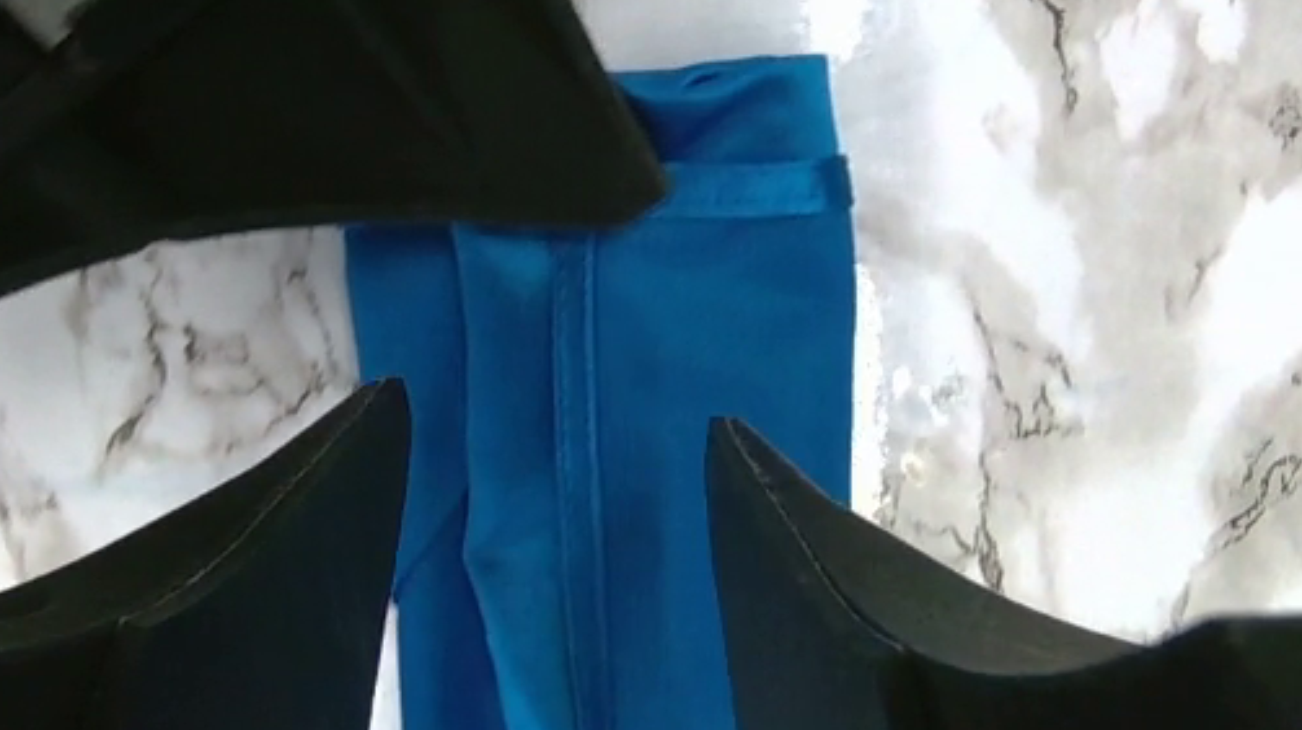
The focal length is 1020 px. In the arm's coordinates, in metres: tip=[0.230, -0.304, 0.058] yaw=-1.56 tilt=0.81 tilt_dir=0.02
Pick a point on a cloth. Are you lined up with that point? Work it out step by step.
Cloth: pixel (568, 361)
Going straight down, the gripper lands at: (556, 405)
Gap right in the picture ≈ 0.002 m
Gap up in the picture ≈ 0.008 m
Picture right, in the arm's axes = (cos(yaw), sin(yaw)) = (cos(-1.56), sin(-1.56)) = (0.011, -1.000)
Picture up, in the arm's axes = (-sin(yaw), cos(yaw)) = (1.000, 0.011)
Move = gap right * picture right + gap up * picture up = 0.002 * (0.011, -1.000) + 0.008 * (1.000, 0.011) = (0.008, -0.002) m
New position = tip + move = (0.230, -0.304) + (0.008, -0.002) = (0.238, -0.306) m
Length of the move = sqrt(0.008^2 + (-0.002)^2) = 0.008 m
Lined up (within 0.02 m)? 0.008 < 0.02, so yes
